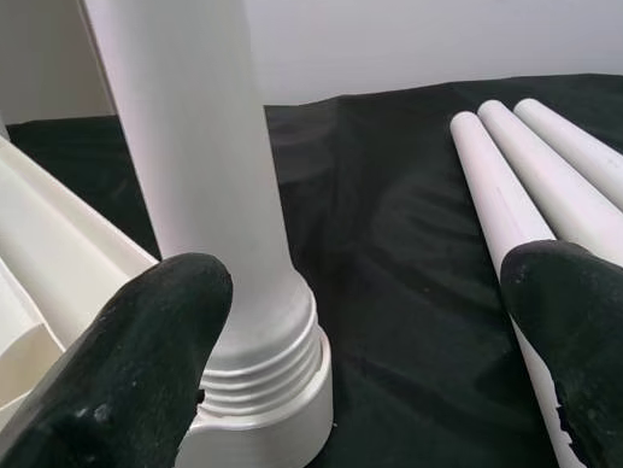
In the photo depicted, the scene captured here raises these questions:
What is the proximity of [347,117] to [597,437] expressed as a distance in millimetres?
438

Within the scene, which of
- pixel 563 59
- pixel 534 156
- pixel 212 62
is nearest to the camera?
pixel 212 62

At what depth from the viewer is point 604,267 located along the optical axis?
77 millimetres

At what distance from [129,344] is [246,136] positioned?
7.4 centimetres

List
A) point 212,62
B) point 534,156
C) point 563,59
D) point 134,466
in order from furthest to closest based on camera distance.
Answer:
1. point 563,59
2. point 534,156
3. point 212,62
4. point 134,466

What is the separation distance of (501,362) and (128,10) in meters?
0.197

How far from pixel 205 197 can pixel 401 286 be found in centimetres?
16.8

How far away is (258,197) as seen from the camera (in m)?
0.136

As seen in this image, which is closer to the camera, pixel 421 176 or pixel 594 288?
pixel 594 288

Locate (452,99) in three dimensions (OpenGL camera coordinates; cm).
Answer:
(14.4, 13.7, -48.8)

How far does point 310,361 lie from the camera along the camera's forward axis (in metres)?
0.164

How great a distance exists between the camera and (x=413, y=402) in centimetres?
20.1

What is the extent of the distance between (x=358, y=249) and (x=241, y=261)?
0.176 meters

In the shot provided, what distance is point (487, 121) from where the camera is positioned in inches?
15.56

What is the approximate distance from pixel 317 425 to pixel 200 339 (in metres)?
0.105

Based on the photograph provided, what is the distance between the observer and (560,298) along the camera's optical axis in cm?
7.8

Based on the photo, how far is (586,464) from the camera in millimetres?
73

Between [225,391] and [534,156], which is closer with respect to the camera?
[225,391]

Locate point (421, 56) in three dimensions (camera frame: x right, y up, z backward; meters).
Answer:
(0.111, 0.180, -0.484)

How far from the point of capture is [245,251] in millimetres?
138

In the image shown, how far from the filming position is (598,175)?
0.272 m

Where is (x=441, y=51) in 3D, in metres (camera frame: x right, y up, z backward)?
(0.131, 0.184, -0.481)

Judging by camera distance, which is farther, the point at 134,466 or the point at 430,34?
the point at 430,34
